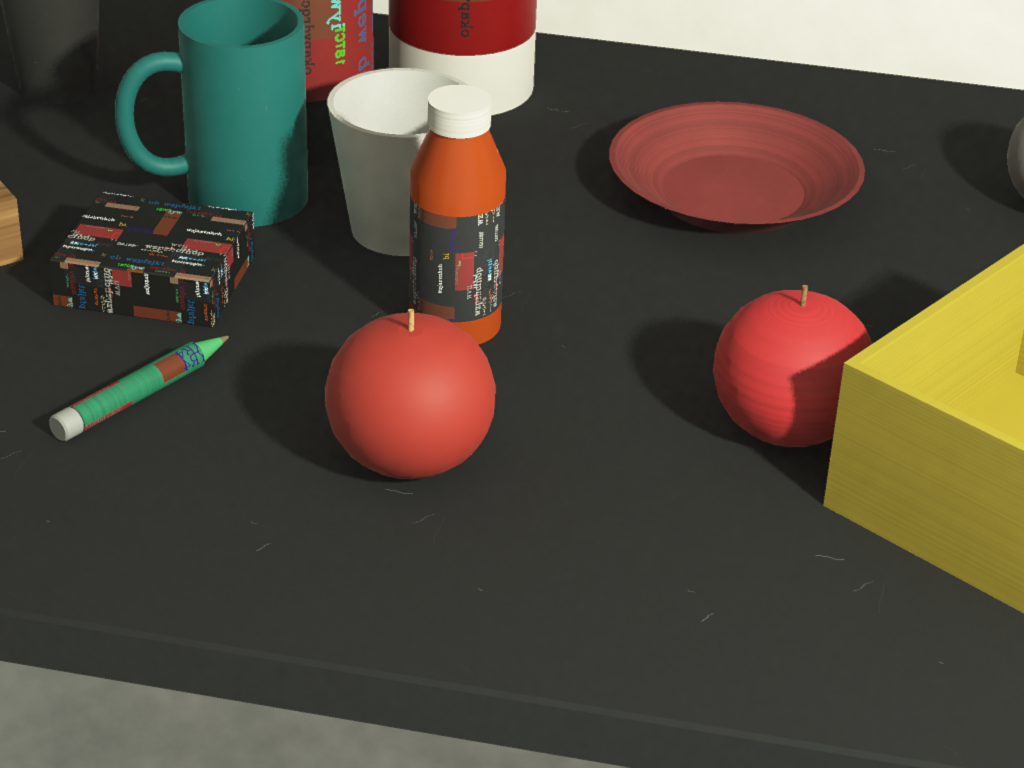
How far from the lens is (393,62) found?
1273 millimetres

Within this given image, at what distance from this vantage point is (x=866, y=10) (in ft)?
4.907

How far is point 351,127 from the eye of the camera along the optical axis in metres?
1.085

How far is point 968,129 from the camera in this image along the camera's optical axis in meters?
1.273

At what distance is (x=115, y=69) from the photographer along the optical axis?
1302 millimetres

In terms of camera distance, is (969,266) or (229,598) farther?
(969,266)

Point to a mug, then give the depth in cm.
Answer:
(233, 107), 111.0 cm

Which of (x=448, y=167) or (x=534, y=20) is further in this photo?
(x=534, y=20)

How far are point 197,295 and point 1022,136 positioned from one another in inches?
17.95

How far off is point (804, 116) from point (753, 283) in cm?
15.6

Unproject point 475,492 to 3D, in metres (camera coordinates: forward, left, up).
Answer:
(0.963, 0.016, -0.049)

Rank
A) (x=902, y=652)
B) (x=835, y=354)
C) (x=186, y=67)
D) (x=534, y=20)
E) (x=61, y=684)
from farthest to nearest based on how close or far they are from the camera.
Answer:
(x=61, y=684), (x=534, y=20), (x=186, y=67), (x=835, y=354), (x=902, y=652)

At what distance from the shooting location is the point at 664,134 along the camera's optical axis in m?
1.224

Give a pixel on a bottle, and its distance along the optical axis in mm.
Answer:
[458, 214], 1017 mm

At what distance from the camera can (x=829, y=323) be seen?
0.965m

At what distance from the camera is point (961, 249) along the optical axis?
3.792 ft

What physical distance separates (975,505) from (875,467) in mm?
51

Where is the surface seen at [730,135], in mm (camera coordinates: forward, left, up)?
(1233, -126, 143)

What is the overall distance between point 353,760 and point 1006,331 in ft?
2.657
